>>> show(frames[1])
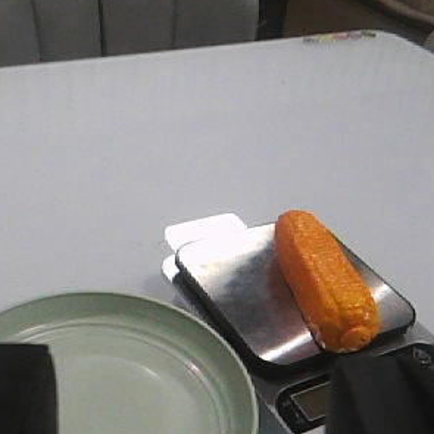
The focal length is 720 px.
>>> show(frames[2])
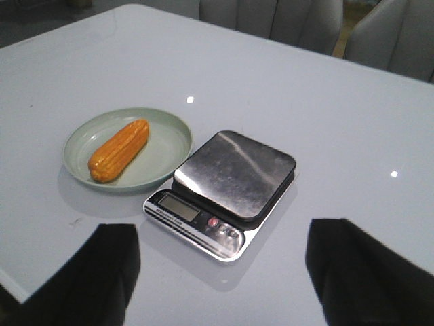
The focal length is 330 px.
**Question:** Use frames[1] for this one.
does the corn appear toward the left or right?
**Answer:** Right

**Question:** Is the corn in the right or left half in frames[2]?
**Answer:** Left

